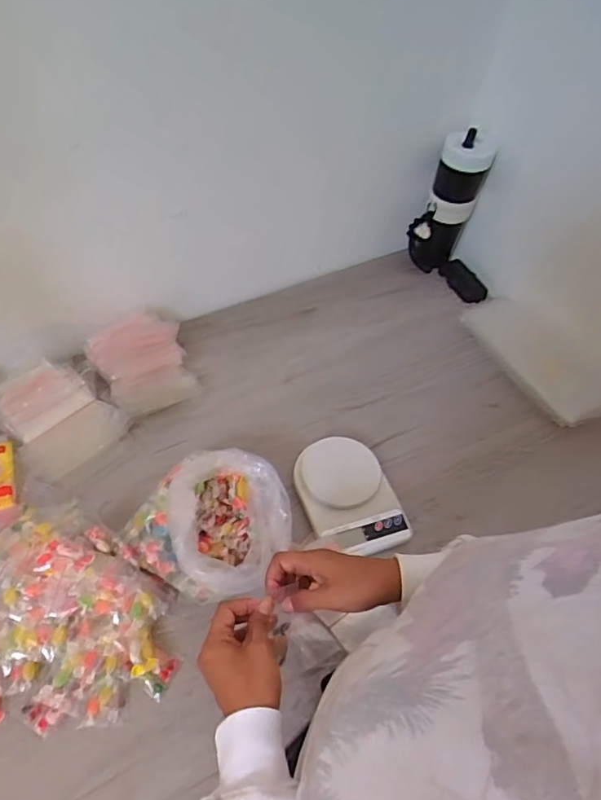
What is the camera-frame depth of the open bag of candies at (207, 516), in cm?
68.4
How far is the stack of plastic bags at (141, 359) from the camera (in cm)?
84.8
